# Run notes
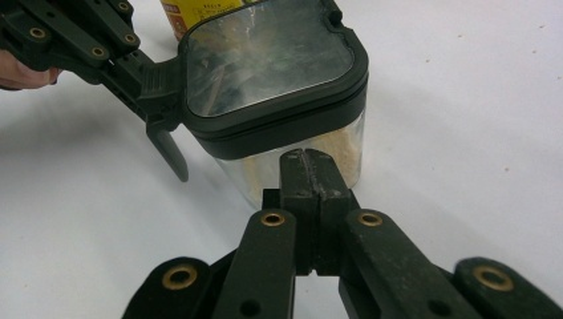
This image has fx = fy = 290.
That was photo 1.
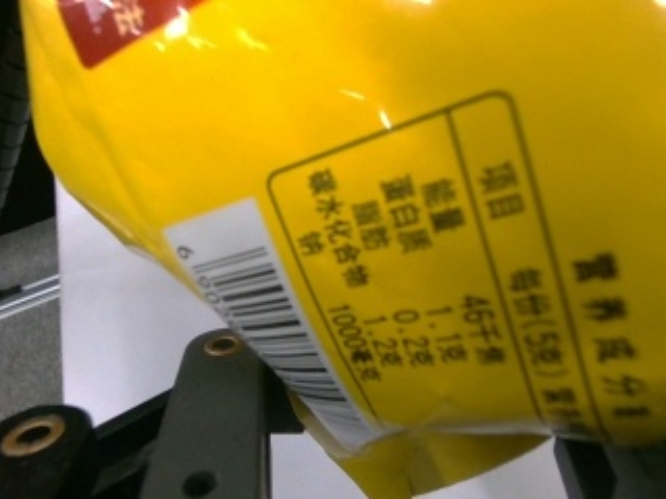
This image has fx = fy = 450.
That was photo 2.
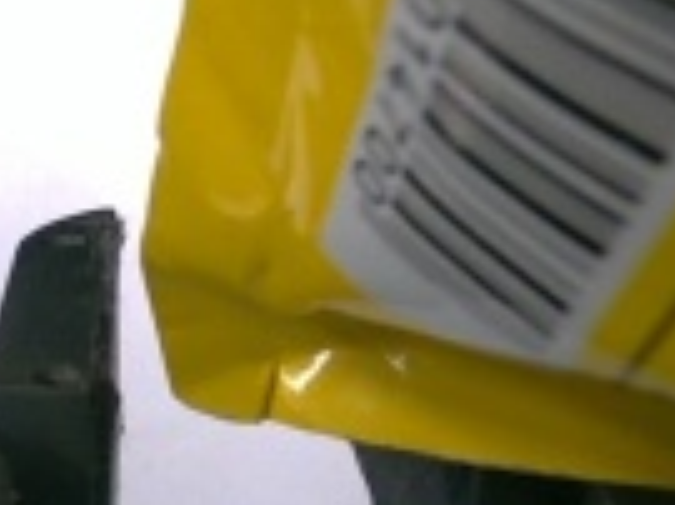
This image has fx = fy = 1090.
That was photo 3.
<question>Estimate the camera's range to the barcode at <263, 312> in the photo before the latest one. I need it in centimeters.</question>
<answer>About 6.1 cm</answer>
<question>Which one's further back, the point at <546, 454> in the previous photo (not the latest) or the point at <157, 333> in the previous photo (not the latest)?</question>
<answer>The point at <157, 333> in the previous photo (not the latest)</answer>
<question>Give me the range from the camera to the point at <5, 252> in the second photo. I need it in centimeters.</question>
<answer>About 126.7 cm</answer>
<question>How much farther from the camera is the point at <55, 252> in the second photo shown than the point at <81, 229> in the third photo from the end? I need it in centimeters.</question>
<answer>105.9 cm</answer>
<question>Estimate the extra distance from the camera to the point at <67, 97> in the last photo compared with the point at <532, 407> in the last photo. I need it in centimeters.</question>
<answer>About 24.6 cm</answer>
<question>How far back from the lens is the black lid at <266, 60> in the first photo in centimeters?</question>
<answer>About 12.0 cm</answer>
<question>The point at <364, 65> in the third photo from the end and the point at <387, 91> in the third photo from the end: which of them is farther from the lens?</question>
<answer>The point at <387, 91> in the third photo from the end</answer>
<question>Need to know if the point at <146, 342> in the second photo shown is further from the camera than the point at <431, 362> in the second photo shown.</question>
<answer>Yes</answer>
